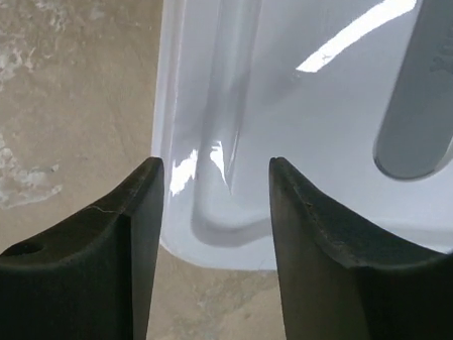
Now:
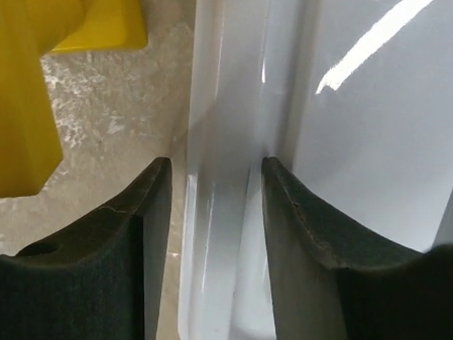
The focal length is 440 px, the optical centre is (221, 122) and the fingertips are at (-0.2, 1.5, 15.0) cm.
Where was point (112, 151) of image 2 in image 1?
[93, 37]
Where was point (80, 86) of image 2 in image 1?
out of view
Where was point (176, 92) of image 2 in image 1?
out of view
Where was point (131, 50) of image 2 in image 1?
out of view
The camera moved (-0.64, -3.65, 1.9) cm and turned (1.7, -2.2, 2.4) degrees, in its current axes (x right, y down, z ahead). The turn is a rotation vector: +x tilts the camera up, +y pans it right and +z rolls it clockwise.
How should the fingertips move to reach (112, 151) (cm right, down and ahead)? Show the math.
Same point in image 1: (93, 37)
Lens distortion: small
Corrected for the turn = (93, 37) rotated by (-1.7, 2.2, -2.4) degrees = (109, 56)
Disparity in y = 56 - 151 = -95 px
Pixels from centre = 56 - 122 = -66 px
Depth = (focal length · move down - pixels from centre · move ahead) / disparity = (440 · (-3.65) - (-66) · 1.9) / (-95) = (-1606 - (-125.4)) / (-95) = -1480.6 / (-95) = 15.6 cm
Right of the camera = (x - centre x) · depth / focal length = (112 - 221) · 15.6 / 440 = -3.9 cm
Down from the camera = (y - centre y) · depth / focal length = (151 - 122) · 15.6 / 440 = 1.0 cm
Offset = (right, down, depth) - fingertips = (-3.9, 1.0, 15.6) - (-0.2, 1.5, 15.0) = (-3.7, -0.5, 0.6) cm
Would the fingertips close on that exact spot? maybe
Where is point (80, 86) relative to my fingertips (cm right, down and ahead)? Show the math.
Same point in image 1: out of view, so can't triangulate
Estimated depth ≈ 14.5 cm
Right of the camera = (x - centre x) · depth / focal length = (80 - 221) · 14.5 / 440 = -4.6 cm
Down from the camera = (y - centre y) · depth / focal length = (86 - 122) · 14.5 / 440 = -1.2 cm
Offset = (right, down, depth) - fingertips = (-4.6, -1.2, 14.5) - (-0.2, 1.5, 15.0) = (-4.4, -2.7, -0.5) cm
Would the fingertips close on that exact spot? no
